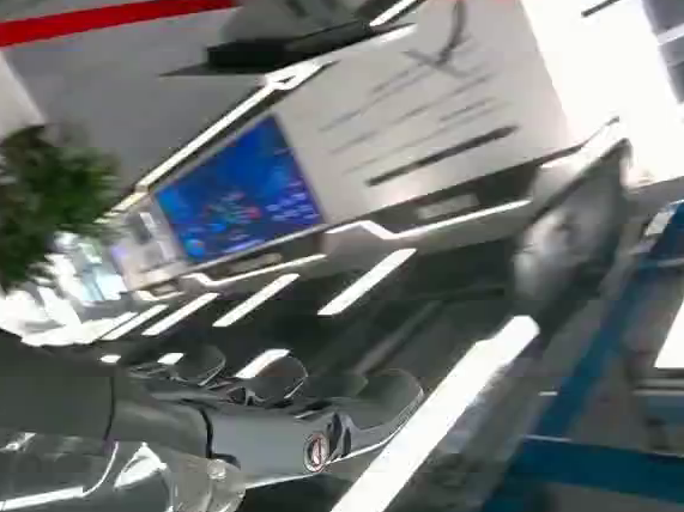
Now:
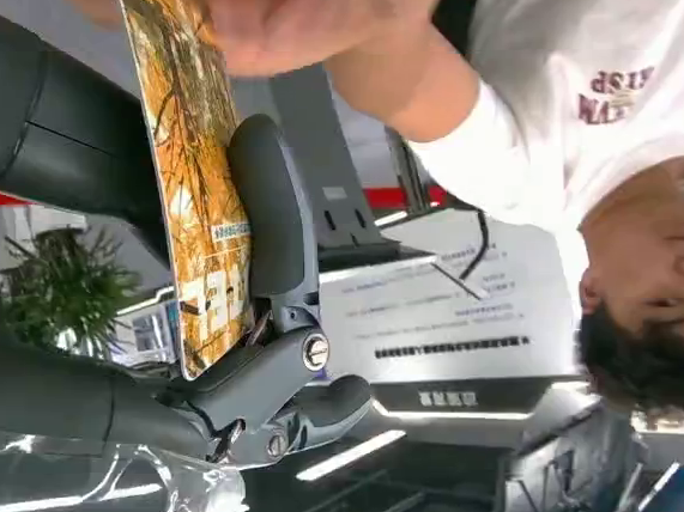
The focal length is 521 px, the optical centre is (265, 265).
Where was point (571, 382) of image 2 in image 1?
[561, 158]
